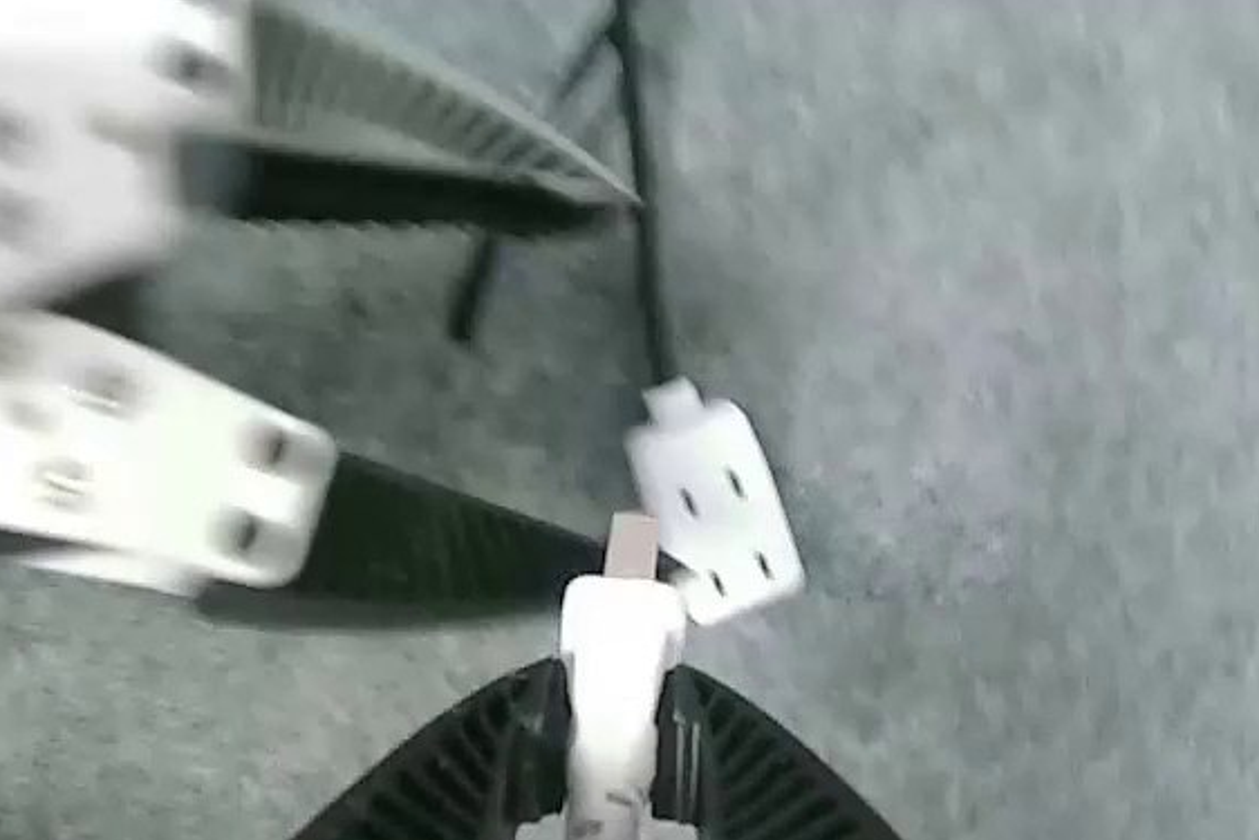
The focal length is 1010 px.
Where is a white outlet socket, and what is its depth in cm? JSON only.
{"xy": [715, 500], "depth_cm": 23.6}
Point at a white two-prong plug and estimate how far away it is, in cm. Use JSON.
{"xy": [614, 670], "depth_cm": 12.4}
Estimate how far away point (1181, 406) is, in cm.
26.6
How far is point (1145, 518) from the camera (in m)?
0.272
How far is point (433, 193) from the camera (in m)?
0.167
